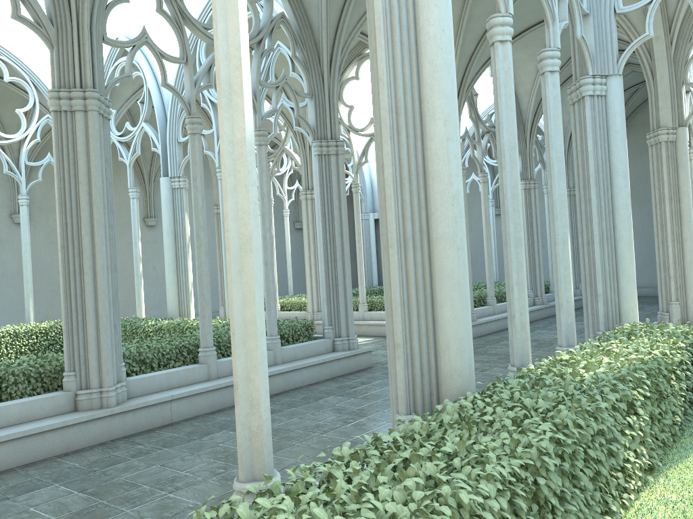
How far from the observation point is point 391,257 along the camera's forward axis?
404cm

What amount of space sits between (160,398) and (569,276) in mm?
5005

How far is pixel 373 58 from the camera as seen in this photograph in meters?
4.31

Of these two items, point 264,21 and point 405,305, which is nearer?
point 405,305

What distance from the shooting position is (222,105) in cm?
293

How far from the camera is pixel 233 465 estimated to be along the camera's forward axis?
568 centimetres

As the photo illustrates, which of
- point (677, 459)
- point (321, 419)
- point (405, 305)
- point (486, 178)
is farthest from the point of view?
point (486, 178)

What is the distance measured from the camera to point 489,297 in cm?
1559

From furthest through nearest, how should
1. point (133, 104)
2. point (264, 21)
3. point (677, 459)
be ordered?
point (133, 104), point (264, 21), point (677, 459)

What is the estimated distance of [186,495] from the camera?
4.98 meters

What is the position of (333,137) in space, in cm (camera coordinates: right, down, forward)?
(-23, -217, 1065)

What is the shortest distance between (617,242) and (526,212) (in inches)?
406

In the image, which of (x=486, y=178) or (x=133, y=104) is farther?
(x=133, y=104)

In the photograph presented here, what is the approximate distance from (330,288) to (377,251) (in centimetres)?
1595

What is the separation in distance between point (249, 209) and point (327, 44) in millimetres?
8292

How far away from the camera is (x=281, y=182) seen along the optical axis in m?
27.8

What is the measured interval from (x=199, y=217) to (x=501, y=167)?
451 centimetres

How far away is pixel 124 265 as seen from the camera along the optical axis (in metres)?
21.4

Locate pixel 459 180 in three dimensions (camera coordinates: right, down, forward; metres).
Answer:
(0.77, -0.54, 4.08)

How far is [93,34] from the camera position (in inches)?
284

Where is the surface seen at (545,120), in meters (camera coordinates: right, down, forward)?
(2.20, -1.54, 6.63)

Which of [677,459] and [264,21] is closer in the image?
[677,459]

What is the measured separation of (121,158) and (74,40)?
26.7ft
